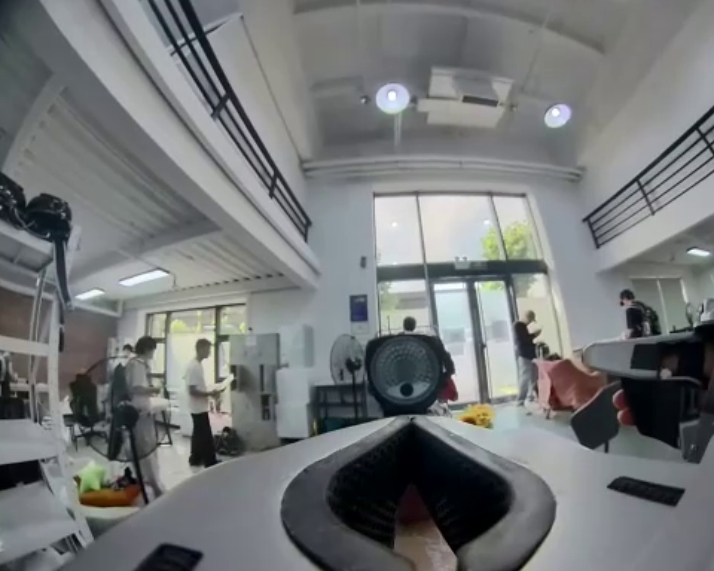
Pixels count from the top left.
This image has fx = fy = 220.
Which one's further back, point (351,225) or point (274,146)?
Point (351,225) is deeper.
What's the length of the vector from point (377,235) to point (274,146)?
Straight line: 2.33 meters.
Tell me the distance between point (521,287) and point (351,225).
They're about 3.49 meters apart.
Along the viewing direction, how far away is point (332,329)?
3.69 meters, roughly.
